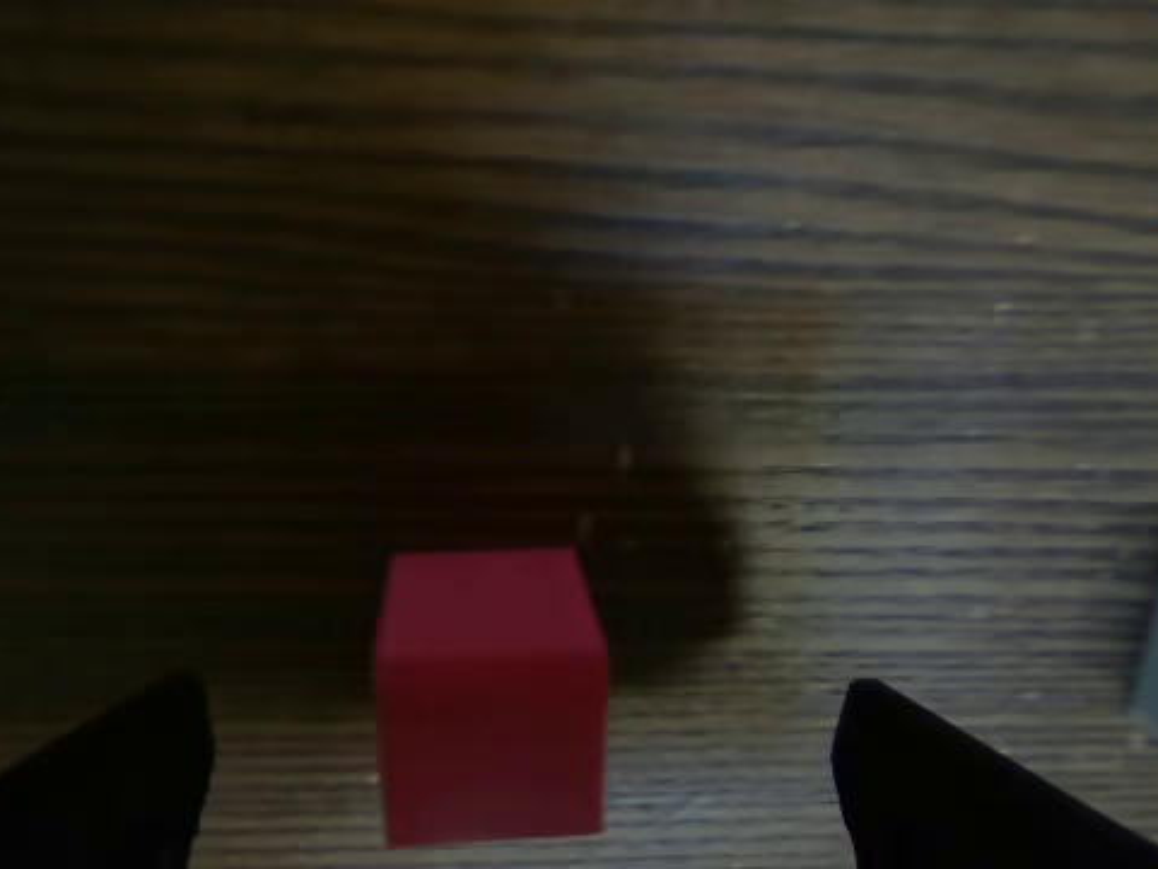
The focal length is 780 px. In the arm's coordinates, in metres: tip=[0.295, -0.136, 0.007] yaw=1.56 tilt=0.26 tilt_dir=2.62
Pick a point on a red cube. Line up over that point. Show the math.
Red cube: at (490, 650)
Spot straight below the gripper: (515, 725)
Gap right in the picture ≈ -0.003 m
Gap up in the picture ≈ 0.016 m
Picture right, in the arm's axes = (cos(yaw), sin(yaw)) = (cos(1.56), sin(1.56)) = (0.011, 1.000)
Picture up, in the arm's axes = (-sin(yaw), cos(yaw)) = (-1.000, 0.011)
Move = gap right · picture right + gap up · picture up = -0.003 · (0.011, 1.000) + 0.016 · (-1.000, 0.011) = (-0.016, -0.003) m
New position = tip + move = (0.295, -0.136) + (-0.016, -0.003) = (0.279, -0.139) m
Distance to move = √((-0.016)² + (-0.003)²) = 0.016 m
Lined up before moving (within 0.02 m)? 0.016 < 0.02, so yes
